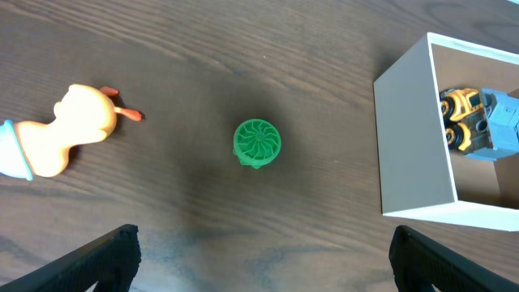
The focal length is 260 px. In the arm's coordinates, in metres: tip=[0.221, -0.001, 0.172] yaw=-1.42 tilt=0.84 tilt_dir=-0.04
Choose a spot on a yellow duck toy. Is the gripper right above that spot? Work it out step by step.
Yellow duck toy: pixel (36, 143)
Where the gripper would land: (220, 244)
Offset right in the image ≈ -0.166 m
Offset up in the image ≈ 0.080 m
Image right, in the arm's axes = (cos(yaw), sin(yaw)) = (cos(-1.42), sin(-1.42)) = (0.150, -0.989)
Image up, in the arm's axes = (-sin(yaw), cos(yaw)) = (0.989, 0.150)
Move = offset right * image right + offset up * image up = -0.166 * (0.150, -0.989) + 0.080 * (0.989, 0.150) = (0.054, 0.176) m
Target = tip + move = (0.221, -0.001) + (0.054, 0.176) = (0.275, 0.175) m
Distance to move = sqrt(0.054^2 + 0.176^2) = 0.184 m
Lined up (within 0.02 m)? 0.184 >= 0.02, so no
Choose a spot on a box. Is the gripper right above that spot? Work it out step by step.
Box: pixel (446, 187)
Where the gripper would land: (220, 244)
Offset right in the image ≈ 0.184 m
Offset up in the image ≈ 0.047 m
Image right, in the arm's axes = (cos(yaw), sin(yaw)) = (cos(-1.42), sin(-1.42)) = (0.150, -0.989)
Image up, in the arm's axes = (-sin(yaw), cos(yaw)) = (0.989, 0.150)
Move = offset right * image right + offset up * image up = 0.184 * (0.150, -0.989) + 0.047 * (0.989, 0.150) = (0.074, -0.175) m
Target = tip + move = (0.221, -0.001) + (0.074, -0.175) = (0.295, -0.176) m
Distance to move = sqrt(0.074^2 + (-0.175)^2) = 0.190 m
Lined up (within 0.02 m)? 0.190 >= 0.02, so no
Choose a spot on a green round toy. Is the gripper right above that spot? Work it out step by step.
Green round toy: pixel (256, 135)
Where the gripper would land: (220, 244)
Offset right in the image ≈ 0.029 m
Offset up in the image ≈ 0.111 m
Image right, in the arm's axes = (cos(yaw), sin(yaw)) = (cos(-1.42), sin(-1.42)) = (0.150, -0.989)
Image up, in the arm's axes = (-sin(yaw), cos(yaw)) = (0.989, 0.150)
Move = offset right * image right + offset up * image up = 0.029 * (0.150, -0.989) + 0.111 * (0.989, 0.150) = (0.114, -0.012) m
Target = tip + move = (0.221, -0.001) + (0.114, -0.012) = (0.335, -0.013) m
Distance to move = sqrt(0.114^2 + (-0.012)^2) = 0.115 m
Lined up (within 0.02 m)? 0.115 >= 0.02, so no
